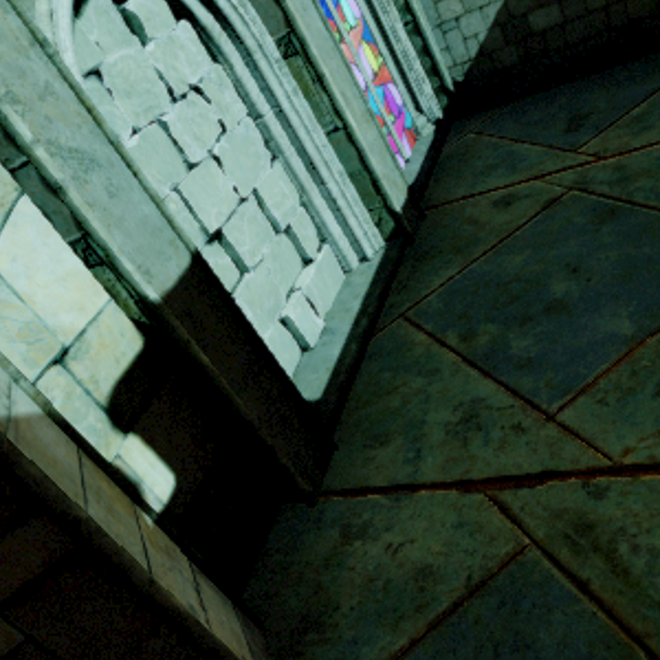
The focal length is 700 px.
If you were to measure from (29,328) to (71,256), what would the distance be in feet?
1.77

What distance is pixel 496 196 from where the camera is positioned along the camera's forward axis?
7603 millimetres

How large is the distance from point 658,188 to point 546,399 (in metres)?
2.64

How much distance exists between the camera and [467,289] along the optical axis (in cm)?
653

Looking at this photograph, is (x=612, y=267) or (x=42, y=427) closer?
(x=42, y=427)

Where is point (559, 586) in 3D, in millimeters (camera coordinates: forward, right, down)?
(3904, 1282, 1404)

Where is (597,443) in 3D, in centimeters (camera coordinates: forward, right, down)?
(448, 173, 72)

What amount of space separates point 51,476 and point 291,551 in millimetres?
2349

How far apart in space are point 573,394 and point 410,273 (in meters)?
2.74

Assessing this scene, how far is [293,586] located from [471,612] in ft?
4.39

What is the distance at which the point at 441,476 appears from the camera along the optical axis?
4956mm

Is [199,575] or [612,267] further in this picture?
[612,267]

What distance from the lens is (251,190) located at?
21.4 ft

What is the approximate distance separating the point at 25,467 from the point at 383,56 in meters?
7.73

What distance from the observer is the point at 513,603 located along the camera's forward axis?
3973 mm

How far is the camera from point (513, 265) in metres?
6.45

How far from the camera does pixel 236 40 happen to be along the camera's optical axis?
252 inches

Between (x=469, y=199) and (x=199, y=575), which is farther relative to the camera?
(x=469, y=199)

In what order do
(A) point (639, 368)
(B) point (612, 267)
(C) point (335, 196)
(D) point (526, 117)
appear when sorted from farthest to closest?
(D) point (526, 117) > (C) point (335, 196) > (B) point (612, 267) > (A) point (639, 368)

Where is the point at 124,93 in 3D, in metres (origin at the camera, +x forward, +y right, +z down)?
(5.43, -1.56, -1.83)

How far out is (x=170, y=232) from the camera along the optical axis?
15.1 ft

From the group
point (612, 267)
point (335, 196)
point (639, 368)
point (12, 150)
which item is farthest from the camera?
point (335, 196)

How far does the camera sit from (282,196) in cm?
690
